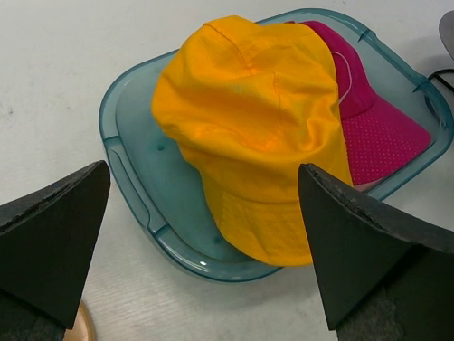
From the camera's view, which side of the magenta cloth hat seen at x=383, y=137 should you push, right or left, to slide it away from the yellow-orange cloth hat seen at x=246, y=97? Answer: left
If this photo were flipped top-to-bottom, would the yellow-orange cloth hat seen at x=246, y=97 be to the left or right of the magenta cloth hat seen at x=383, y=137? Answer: left
